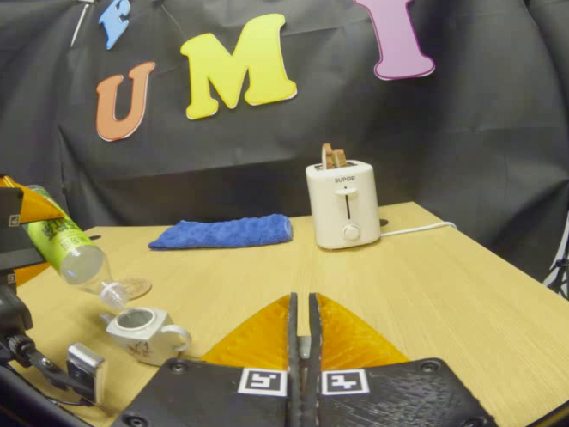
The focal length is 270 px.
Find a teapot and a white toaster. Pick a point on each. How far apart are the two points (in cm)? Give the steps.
Teapot: pixel (145, 332), depth ≈ 16.8 cm
White toaster: pixel (344, 203), depth ≈ 47.5 cm
Difference across the image ≈ 22.7 cm
Depth difference = 47.5 - 16.8 = 30.7 cm
Distance = sqrt(difference across the image^2 + depth difference^2) = sqrt(22.7^2 + 30.7^2) = 38.2 cm
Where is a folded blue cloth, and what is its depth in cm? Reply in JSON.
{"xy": [223, 234], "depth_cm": 60.0}
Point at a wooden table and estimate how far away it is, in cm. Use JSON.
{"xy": [459, 289], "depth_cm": 27.0}
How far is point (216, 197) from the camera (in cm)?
76.3
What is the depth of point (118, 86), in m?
0.815
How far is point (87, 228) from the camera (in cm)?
88.5
